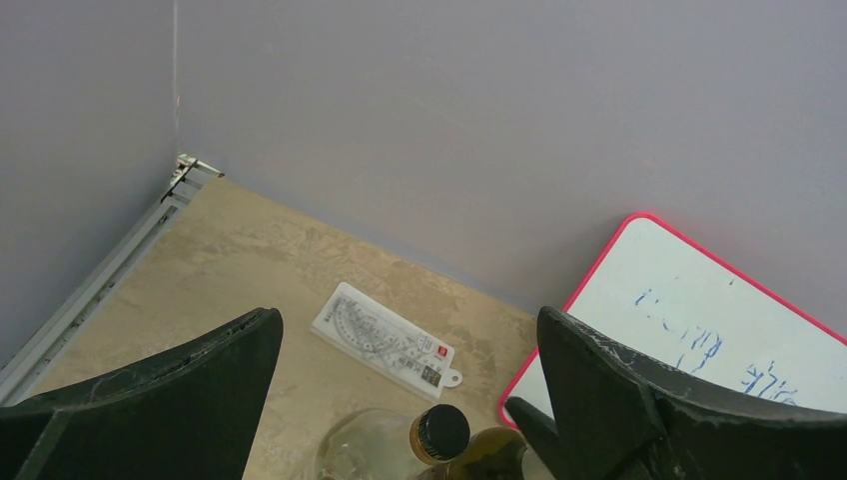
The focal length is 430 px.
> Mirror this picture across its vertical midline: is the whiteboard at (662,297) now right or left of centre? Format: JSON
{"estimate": "left"}
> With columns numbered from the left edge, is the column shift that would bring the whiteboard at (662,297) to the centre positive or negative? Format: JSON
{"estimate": "negative"}
